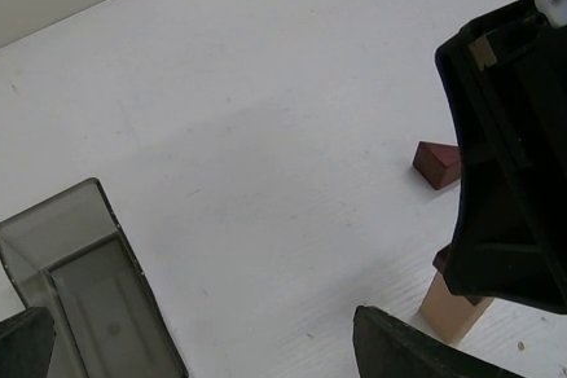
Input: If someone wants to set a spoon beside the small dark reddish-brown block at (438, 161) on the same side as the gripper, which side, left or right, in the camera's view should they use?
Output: Left
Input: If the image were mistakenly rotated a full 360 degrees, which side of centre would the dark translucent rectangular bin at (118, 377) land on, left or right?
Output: Left
